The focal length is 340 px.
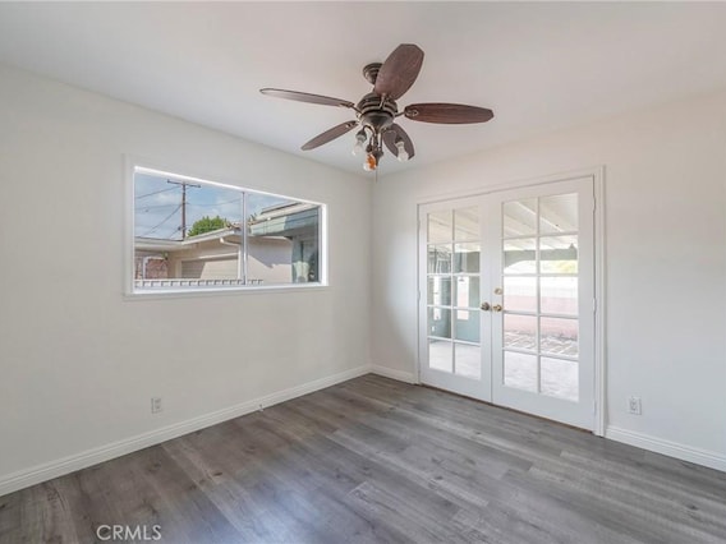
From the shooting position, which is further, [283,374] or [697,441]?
[283,374]

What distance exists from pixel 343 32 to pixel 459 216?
226cm

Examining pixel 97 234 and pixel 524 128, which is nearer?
pixel 97 234

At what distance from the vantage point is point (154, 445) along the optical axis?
2572 millimetres

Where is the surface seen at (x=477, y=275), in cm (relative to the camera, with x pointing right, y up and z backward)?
(116, -3, -343)

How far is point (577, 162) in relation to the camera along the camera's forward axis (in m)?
2.81

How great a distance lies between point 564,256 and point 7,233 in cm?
393

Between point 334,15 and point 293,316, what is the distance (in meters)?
2.63

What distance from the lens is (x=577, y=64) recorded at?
1991mm

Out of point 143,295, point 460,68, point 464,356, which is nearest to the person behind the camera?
point 460,68

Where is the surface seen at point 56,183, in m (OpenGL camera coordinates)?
(-1.97, 0.57, -2.20)

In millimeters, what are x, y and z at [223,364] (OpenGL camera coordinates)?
(-1231, -815, -3003)

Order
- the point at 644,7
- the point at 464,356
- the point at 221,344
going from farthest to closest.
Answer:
the point at 464,356 > the point at 221,344 > the point at 644,7

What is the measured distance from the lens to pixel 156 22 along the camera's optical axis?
1703mm

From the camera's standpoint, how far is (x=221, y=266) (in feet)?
10.5

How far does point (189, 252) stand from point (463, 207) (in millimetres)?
2664

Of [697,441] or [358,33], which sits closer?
[358,33]

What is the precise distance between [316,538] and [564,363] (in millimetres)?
2357

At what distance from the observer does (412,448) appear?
2531 mm

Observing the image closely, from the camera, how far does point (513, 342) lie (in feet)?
10.4

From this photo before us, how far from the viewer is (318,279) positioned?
3.94 meters

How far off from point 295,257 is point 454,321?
6.22ft

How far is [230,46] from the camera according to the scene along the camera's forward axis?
1872 millimetres
